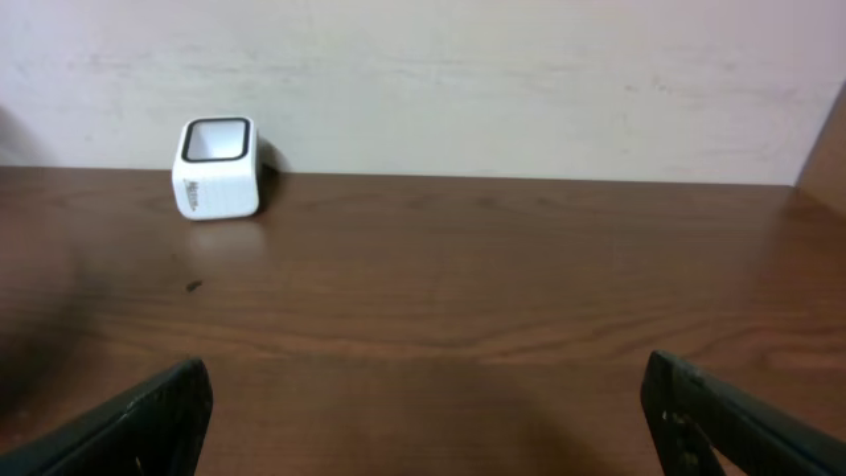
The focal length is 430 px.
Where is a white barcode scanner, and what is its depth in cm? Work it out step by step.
Position in the image: (216, 164)
Edges: (173, 167), (259, 167)
Apparent size = 259 - 173 = 86 px
Actual size ~ 8.9 cm
Depth = focal length * actual size / apparent size = 430 * 8.9 / 86 = 44.5 cm
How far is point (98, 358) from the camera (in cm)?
31.2
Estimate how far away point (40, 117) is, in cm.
58.0
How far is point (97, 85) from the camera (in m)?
0.557
